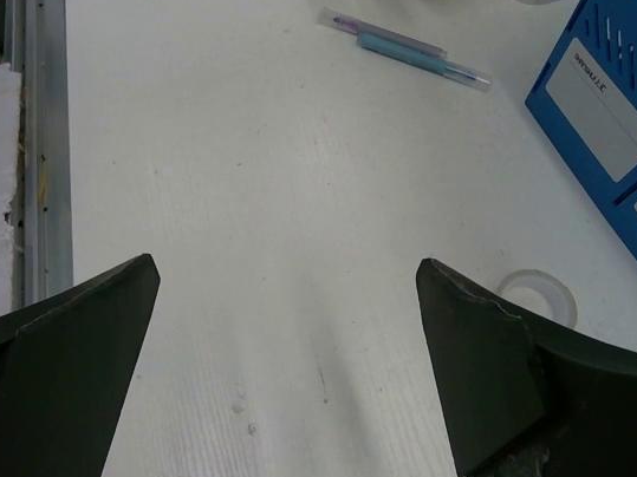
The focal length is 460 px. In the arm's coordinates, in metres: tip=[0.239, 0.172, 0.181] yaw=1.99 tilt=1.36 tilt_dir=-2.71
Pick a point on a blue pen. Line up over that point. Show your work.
Blue pen: pixel (417, 54)
Where the gripper would land: (303, 361)
Offset right in the picture ≈ 0.093 m
Offset up in the picture ≈ 0.246 m
Picture right, in the arm's axes = (cos(yaw), sin(yaw)) = (cos(1.99), sin(1.99)) = (-0.407, 0.913)
Picture up, in the arm's axes = (-sin(yaw), cos(yaw)) = (-0.913, -0.407)
Move = offset right × picture right + offset up × picture up = 0.093 × (-0.407, 0.913) + 0.246 × (-0.913, -0.407) = (-0.262, -0.015) m
New position = tip + move = (0.239, 0.172) + (-0.262, -0.015) = (-0.023, 0.157) m
Distance to move = √((-0.262)² + (-0.015)²) = 0.262 m
Already lined up (within 0.02 m)? 0.262 ≥ 0.02, so no
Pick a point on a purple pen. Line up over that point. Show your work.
Purple pen: pixel (382, 31)
Where the gripper would land: (303, 361)
Offset right in the picture ≈ 0.066 m
Offset up in the picture ≈ 0.275 m
Picture right, in the arm's axes = (cos(yaw), sin(yaw)) = (cos(1.99), sin(1.99)) = (-0.407, 0.913)
Picture up, in the arm's axes = (-sin(yaw), cos(yaw)) = (-0.913, -0.407)
Move = offset right × picture right + offset up × picture up = 0.066 × (-0.407, 0.913) + 0.275 × (-0.913, -0.407) = (-0.278, -0.052) m
New position = tip + move = (0.239, 0.172) + (-0.278, -0.052) = (-0.039, 0.120) m
Distance to move = √((-0.278)² + (-0.052)²) = 0.283 m
Already lined up (within 0.02 m)? 0.283 ≥ 0.02, so no
